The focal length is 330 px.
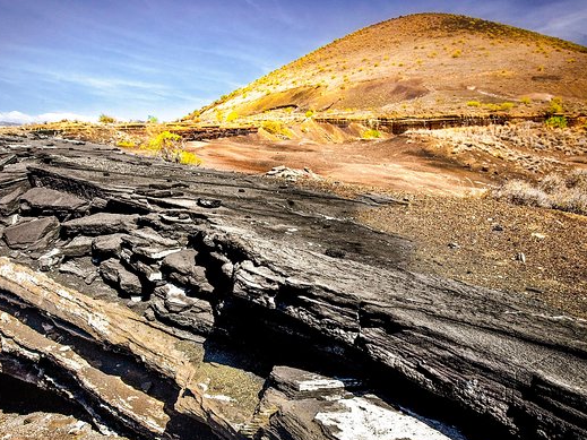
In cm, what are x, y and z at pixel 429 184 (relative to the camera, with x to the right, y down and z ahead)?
(517, -136, 1321)

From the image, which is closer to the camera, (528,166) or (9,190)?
(9,190)

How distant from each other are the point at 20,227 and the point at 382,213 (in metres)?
8.12

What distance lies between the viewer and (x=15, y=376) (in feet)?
19.6

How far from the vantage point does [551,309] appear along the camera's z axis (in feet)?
12.0

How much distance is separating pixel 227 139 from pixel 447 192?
14.5 meters

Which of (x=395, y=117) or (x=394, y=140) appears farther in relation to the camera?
(x=395, y=117)

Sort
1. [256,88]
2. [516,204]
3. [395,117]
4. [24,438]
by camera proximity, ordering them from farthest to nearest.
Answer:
1. [256,88]
2. [395,117]
3. [516,204]
4. [24,438]

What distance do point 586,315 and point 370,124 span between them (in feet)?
89.8

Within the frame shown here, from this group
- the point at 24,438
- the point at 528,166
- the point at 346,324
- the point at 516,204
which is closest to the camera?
the point at 346,324

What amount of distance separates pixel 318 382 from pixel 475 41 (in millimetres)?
72849

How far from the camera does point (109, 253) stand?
6.20 metres

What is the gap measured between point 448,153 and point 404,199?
10.8m

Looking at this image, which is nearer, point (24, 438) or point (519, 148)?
point (24, 438)

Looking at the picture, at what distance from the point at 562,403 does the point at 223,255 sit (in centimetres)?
384

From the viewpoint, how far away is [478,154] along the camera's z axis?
1691 centimetres

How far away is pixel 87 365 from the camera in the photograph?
5331 mm

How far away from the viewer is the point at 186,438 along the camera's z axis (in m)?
4.38

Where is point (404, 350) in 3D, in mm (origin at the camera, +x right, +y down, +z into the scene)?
(1012, 1201, 3180)

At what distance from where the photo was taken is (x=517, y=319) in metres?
3.38

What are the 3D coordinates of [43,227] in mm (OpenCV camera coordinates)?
(-5603, 173, 7070)

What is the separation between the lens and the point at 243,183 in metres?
8.70

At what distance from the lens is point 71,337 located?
5.49m
